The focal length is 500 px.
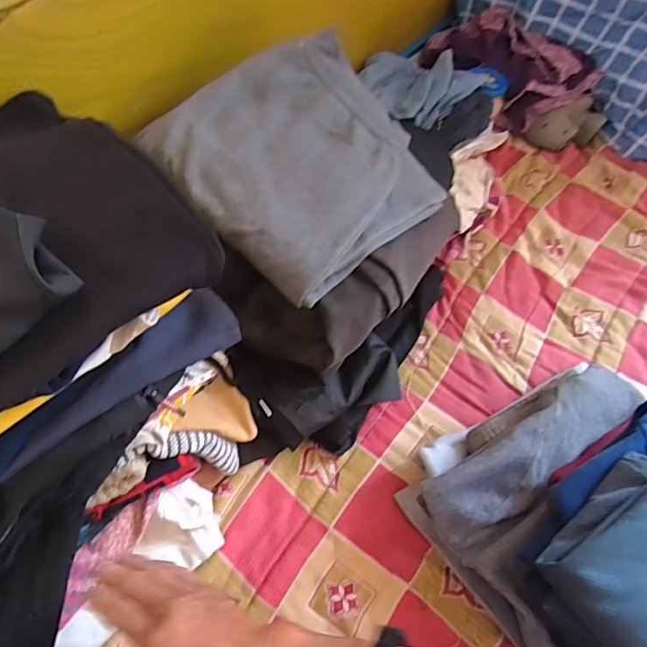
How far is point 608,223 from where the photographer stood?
0.83 m

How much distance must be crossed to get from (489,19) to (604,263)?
17.71 inches

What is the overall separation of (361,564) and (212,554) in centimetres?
16.2

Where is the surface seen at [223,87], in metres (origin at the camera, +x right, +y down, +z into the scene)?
(-0.103, -0.240, 0.518)

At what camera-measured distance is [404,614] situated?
1.634ft

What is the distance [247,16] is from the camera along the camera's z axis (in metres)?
0.60

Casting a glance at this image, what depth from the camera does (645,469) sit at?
0.42 m

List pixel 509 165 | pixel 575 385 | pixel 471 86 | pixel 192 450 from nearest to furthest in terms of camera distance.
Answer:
1. pixel 192 450
2. pixel 575 385
3. pixel 471 86
4. pixel 509 165

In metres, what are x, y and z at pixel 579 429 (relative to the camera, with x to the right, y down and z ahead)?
(0.268, 0.112, 0.536)

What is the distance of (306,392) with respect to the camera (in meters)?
0.56

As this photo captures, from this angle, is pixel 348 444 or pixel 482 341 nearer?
pixel 348 444

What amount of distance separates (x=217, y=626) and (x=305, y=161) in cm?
41.1

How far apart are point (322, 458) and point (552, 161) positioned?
63.8 cm

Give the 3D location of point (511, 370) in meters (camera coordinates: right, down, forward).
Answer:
(0.249, 0.064, 0.678)

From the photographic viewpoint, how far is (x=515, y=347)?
695 mm

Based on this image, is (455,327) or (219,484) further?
(455,327)

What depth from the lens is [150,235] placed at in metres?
0.32

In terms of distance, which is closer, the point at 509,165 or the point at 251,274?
the point at 251,274

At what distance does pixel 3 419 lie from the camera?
1.027 ft

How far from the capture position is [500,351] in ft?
2.26

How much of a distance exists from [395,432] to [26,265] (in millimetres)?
465

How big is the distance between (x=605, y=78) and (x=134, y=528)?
95.3 centimetres

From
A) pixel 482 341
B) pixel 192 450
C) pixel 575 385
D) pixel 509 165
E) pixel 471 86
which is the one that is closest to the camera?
pixel 192 450
